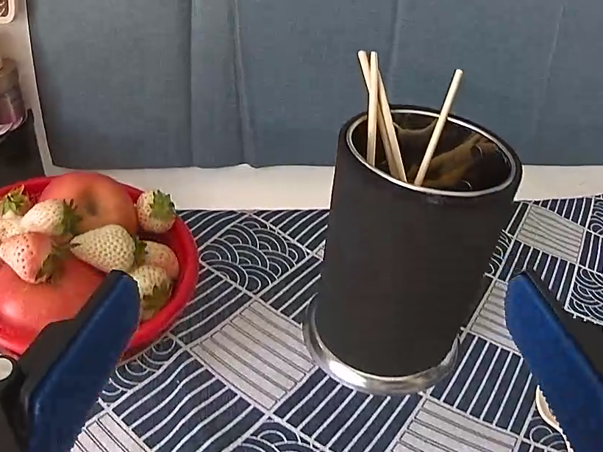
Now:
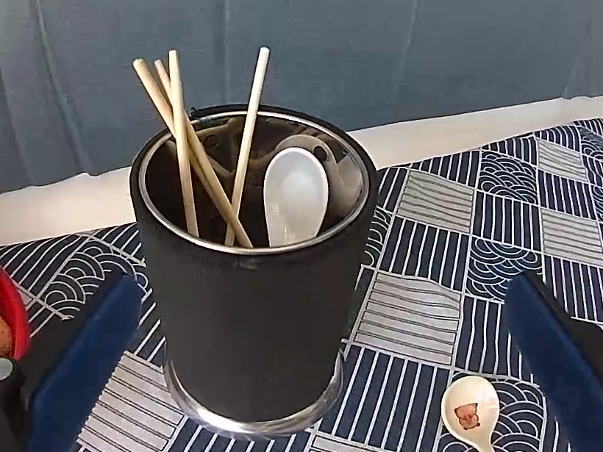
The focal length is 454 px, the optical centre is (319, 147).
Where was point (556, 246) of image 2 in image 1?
out of view
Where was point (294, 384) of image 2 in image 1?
[425, 338]
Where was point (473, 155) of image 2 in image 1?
[586, 201]
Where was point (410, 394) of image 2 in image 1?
[511, 380]
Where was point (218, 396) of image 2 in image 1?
[355, 344]
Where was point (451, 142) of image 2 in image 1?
[570, 188]
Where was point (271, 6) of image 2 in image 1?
[432, 43]
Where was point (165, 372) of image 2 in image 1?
[305, 329]
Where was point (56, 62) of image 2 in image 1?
[243, 61]
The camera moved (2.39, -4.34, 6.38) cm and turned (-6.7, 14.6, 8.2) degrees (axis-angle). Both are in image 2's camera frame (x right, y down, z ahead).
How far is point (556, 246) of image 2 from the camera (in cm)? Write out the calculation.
Match in image 1: out of view, so can't triangulate
Depth by eye ≈ 39.2 cm
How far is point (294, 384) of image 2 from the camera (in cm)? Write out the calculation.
Match in image 1: (425, 338)
Lens distortion: too large to triangulate
Depth by eye ≈ 21.4 cm
